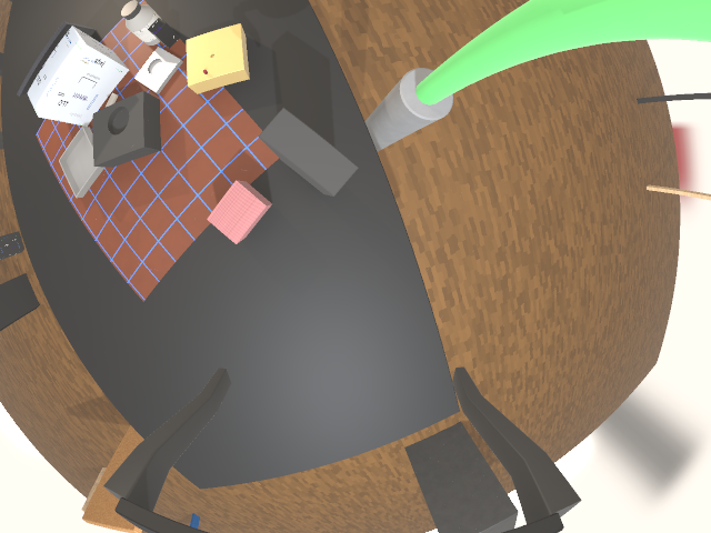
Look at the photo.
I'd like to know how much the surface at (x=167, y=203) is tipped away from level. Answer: 0 deg.
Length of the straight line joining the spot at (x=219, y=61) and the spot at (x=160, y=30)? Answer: 0.128 meters.
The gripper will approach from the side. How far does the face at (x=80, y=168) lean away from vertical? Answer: 90 deg.
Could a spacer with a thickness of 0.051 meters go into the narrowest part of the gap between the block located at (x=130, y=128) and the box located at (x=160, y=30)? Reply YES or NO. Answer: YES.
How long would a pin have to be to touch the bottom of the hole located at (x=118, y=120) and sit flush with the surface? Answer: 0.013 meters.
